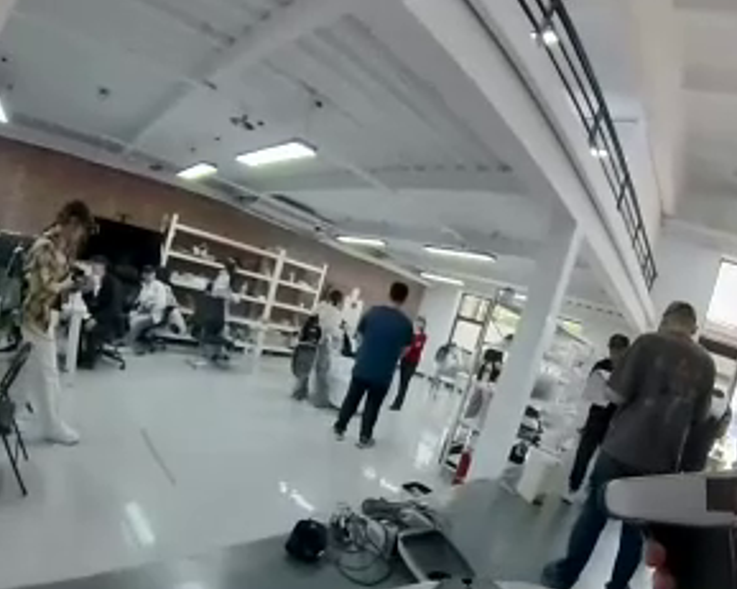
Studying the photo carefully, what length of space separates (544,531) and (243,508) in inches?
82.21

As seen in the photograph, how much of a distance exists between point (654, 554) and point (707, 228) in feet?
27.622

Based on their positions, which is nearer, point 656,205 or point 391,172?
point 391,172

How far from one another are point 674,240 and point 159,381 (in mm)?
9014

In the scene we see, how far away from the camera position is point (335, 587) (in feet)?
4.364

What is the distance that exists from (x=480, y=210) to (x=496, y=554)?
387.9 cm

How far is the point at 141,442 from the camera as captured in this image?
2.851 m

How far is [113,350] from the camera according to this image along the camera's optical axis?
4.677 metres

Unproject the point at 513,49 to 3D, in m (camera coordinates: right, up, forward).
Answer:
(0.687, 1.329, 1.872)

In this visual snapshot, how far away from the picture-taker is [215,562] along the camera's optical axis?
52.77 inches

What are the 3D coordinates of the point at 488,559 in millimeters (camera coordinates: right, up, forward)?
(612, -1443, 1705)

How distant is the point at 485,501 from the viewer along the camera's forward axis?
2522 millimetres

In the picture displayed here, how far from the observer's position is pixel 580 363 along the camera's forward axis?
4.077 meters

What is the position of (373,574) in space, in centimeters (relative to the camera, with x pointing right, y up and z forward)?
(-3.1, -124.3, 145.2)

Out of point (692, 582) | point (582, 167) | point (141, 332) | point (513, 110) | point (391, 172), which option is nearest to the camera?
point (692, 582)

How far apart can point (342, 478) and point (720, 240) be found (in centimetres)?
789.1

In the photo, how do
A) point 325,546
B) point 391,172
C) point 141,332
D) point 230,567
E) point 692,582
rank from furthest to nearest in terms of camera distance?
point 141,332, point 391,172, point 325,546, point 230,567, point 692,582

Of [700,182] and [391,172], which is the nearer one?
[391,172]

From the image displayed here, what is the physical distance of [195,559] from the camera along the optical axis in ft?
4.357

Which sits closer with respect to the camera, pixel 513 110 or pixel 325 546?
pixel 325 546

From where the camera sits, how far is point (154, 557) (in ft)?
5.339

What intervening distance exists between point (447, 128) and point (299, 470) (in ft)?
9.732

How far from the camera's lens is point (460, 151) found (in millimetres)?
3263
